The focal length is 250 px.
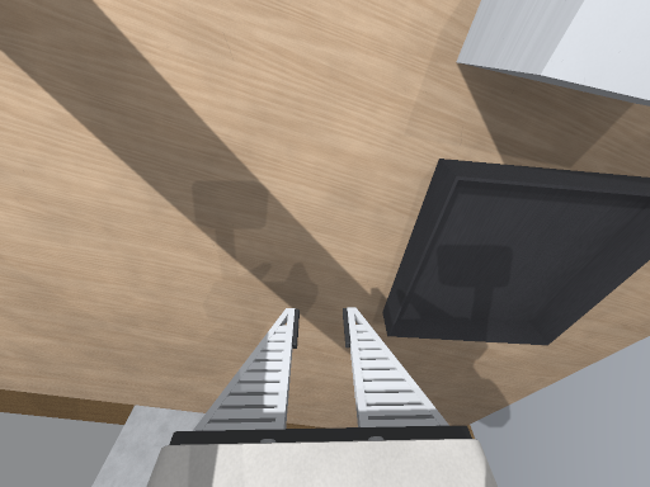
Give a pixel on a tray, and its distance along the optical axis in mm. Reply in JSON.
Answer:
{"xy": [516, 251], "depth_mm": 250}

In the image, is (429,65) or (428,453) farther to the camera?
(429,65)

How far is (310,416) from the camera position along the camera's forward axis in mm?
546

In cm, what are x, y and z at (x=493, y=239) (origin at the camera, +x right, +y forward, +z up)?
(16.0, 24.0, 0.4)

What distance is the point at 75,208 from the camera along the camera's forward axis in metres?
0.227

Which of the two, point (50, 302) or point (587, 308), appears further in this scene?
point (50, 302)

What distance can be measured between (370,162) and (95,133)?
0.676 ft

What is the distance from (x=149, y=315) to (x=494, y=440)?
0.834 meters

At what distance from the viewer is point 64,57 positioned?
0.159 meters

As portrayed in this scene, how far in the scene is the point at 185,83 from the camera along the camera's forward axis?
0.167m

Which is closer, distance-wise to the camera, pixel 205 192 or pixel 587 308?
pixel 205 192

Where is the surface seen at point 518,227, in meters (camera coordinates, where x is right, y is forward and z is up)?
(0.177, 0.232, 0.015)

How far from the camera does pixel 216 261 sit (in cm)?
26.6

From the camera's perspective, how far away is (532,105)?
0.568 ft

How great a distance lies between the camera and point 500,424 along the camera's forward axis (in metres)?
0.636

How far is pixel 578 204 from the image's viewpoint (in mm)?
217

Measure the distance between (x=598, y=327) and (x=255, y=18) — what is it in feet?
1.650

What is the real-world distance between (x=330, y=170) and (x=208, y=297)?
0.213m
